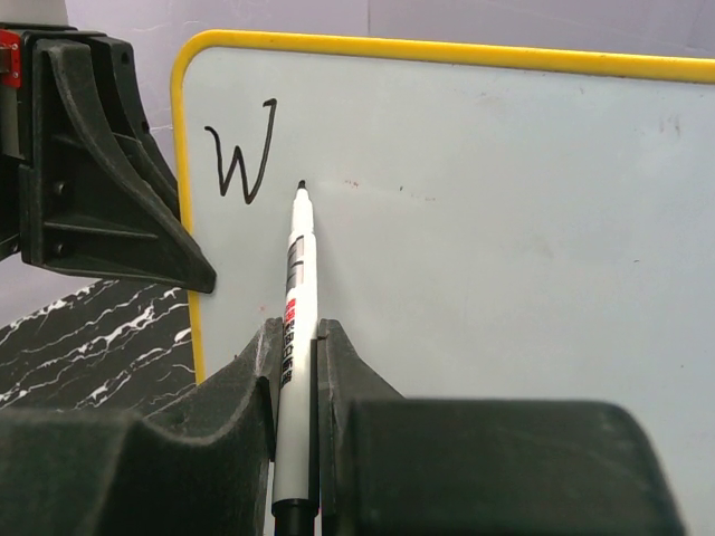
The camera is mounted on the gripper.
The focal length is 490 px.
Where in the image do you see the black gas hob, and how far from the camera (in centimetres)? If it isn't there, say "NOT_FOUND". NOT_FOUND
Check whether the distance from the camera to the point at (16, 241) is below 40 cm. yes
The point at (366, 87) vs the point at (193, 229): is the first one farther from the camera? no
Can you see the marker? yes
